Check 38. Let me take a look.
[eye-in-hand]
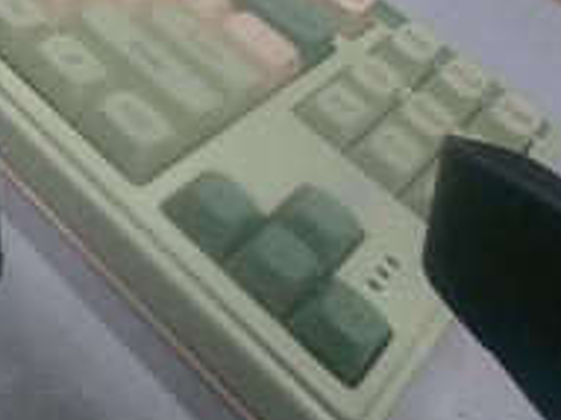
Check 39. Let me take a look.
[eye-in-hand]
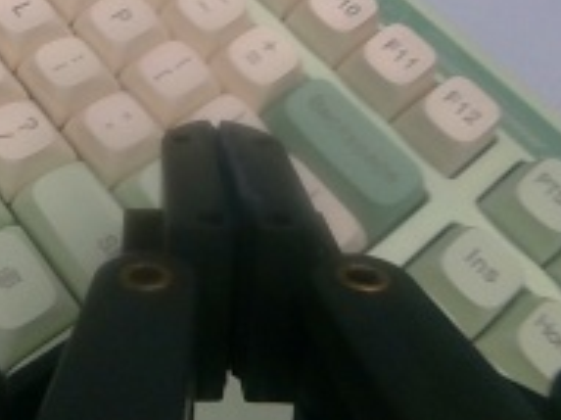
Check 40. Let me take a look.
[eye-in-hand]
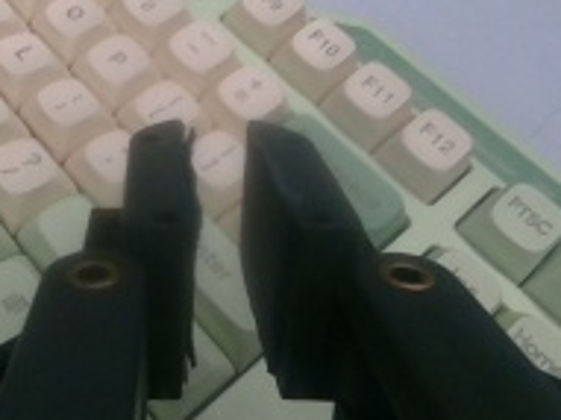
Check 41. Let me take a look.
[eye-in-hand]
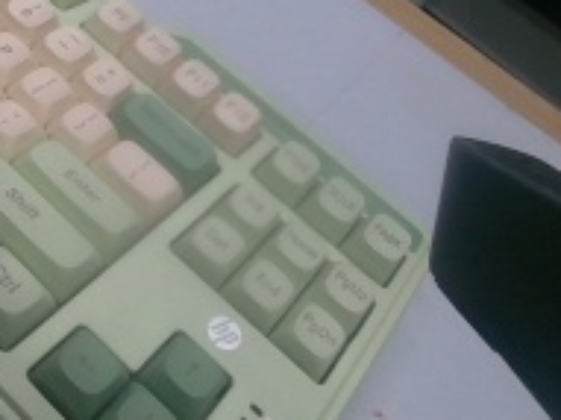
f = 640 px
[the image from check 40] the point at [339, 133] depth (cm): 16
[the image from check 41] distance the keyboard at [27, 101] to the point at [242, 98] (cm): 7
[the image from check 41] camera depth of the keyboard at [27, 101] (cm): 19
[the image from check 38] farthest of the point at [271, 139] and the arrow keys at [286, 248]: point at [271, 139]
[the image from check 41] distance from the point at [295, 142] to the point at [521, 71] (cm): 153
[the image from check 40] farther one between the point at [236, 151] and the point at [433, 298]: point at [236, 151]
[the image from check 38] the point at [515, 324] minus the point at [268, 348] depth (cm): -5
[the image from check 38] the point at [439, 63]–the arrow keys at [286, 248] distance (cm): 11
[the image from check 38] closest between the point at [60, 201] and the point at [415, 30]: point at [60, 201]
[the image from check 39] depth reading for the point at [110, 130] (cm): 13
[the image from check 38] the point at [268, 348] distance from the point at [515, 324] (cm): 6
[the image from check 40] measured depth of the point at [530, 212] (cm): 16
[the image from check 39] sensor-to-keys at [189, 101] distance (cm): 14
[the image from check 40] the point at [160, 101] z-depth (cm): 15
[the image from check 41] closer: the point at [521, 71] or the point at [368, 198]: point at [368, 198]
